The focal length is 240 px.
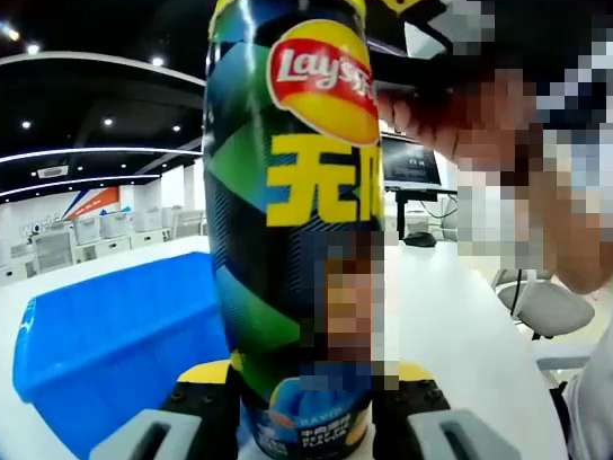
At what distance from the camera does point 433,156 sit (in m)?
0.95

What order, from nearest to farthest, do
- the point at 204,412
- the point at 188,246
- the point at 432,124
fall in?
the point at 204,412, the point at 432,124, the point at 188,246

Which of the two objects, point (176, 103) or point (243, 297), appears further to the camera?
point (176, 103)

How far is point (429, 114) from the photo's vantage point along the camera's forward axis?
0.14 meters

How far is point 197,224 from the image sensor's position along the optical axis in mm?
2637

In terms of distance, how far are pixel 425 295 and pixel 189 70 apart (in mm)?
3557

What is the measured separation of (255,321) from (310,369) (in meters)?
0.02

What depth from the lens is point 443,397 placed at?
58 millimetres

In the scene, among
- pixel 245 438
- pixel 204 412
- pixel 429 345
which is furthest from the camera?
pixel 429 345

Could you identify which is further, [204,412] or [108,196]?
[108,196]

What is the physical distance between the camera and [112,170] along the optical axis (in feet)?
15.54

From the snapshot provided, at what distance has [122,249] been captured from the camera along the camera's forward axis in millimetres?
1762

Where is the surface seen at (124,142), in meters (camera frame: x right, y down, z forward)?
(-3.912, -1.992, 3.768)

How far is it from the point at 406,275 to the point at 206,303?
34.1 cm

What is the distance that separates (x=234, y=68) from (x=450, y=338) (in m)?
0.24

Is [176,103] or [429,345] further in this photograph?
[176,103]

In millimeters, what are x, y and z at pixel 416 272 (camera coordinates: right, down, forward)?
(193, 72, 381)

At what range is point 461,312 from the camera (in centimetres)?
21.8

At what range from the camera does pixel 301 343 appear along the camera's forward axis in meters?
0.06

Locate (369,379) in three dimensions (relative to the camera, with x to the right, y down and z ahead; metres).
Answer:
(0.023, 0.053, 0.071)

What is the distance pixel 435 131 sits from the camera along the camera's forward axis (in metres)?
0.14

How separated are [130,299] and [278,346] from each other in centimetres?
22.6

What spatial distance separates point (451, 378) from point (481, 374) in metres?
0.03
